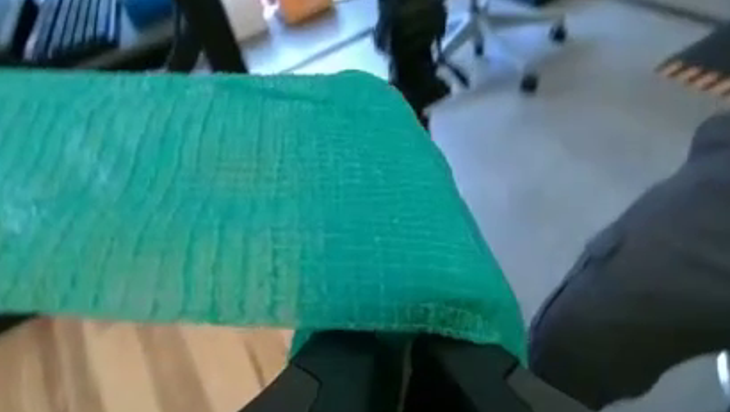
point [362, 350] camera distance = 8.0 centimetres
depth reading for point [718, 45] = 207.4 centimetres
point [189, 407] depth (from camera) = 52.7 centimetres
